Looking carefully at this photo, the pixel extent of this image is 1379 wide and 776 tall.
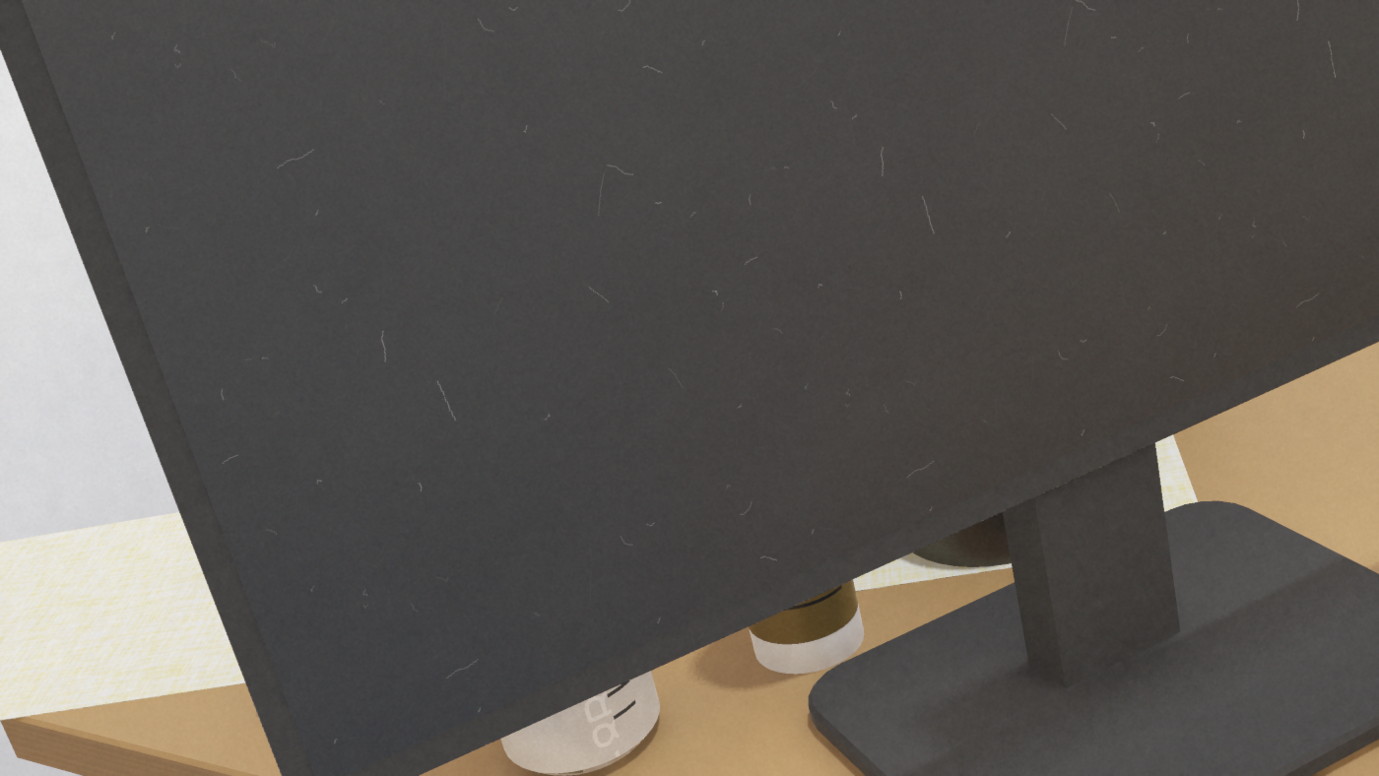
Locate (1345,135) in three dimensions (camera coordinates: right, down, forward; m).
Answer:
(0.239, -0.092, 0.652)

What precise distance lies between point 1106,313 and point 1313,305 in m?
0.095

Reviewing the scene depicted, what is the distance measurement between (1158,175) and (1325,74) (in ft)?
0.252

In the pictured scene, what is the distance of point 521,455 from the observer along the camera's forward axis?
552 millimetres

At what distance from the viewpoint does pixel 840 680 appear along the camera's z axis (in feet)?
2.382

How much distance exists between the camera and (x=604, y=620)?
1.907ft

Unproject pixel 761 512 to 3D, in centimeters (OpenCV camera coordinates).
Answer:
(2.4, 4.1, 59.4)

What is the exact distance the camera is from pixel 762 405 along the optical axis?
1.911ft

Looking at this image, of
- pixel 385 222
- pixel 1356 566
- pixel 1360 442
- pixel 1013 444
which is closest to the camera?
pixel 385 222

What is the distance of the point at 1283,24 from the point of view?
62.6cm

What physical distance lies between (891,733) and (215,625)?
391mm

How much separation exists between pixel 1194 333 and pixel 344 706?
32.8cm

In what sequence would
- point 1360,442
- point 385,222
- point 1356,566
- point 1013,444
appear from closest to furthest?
1. point 385,222
2. point 1013,444
3. point 1356,566
4. point 1360,442

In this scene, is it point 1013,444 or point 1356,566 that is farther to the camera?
point 1356,566

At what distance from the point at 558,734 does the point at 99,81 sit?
0.341 metres

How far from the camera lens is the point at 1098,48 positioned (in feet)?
1.958

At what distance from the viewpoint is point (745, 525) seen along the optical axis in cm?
59.3

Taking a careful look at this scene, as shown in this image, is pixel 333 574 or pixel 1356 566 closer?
pixel 333 574

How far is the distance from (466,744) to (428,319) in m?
0.143

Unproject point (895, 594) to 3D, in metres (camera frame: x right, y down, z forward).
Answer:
(0.092, 0.092, 0.796)

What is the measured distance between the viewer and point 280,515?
1.721 ft

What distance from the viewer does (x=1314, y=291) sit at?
668mm

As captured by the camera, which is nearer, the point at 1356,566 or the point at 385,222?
the point at 385,222
